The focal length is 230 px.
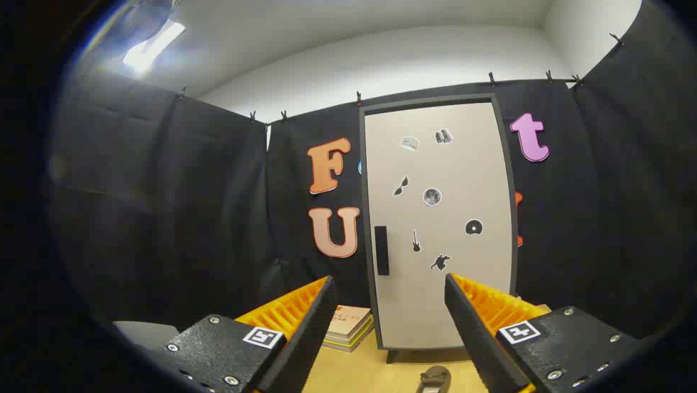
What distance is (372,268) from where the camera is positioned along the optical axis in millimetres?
553

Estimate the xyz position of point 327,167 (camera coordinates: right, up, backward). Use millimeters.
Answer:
(-120, 179, -1266)

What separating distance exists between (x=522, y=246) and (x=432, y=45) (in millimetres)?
1983

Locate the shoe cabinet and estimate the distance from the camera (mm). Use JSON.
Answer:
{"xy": [441, 222], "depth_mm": 499}

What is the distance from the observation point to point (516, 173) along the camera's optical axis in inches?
34.90

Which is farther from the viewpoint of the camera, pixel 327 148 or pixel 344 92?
pixel 344 92

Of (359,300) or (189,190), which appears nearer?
(189,190)

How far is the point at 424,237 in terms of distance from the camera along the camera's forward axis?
511mm

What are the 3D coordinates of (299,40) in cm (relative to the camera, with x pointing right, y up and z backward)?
(-63.2, 190.7, -196.5)

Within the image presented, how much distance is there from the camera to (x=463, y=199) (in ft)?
1.584

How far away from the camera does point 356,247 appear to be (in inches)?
45.25

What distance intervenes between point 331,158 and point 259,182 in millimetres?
477

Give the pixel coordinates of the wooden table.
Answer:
(359, 390)

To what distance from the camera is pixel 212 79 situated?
2.378 meters

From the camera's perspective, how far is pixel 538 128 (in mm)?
827

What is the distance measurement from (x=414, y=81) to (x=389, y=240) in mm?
1640

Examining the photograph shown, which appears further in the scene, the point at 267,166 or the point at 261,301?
the point at 267,166

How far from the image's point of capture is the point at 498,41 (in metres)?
1.329

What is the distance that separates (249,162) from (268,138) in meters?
0.282

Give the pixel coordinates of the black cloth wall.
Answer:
(159,201)
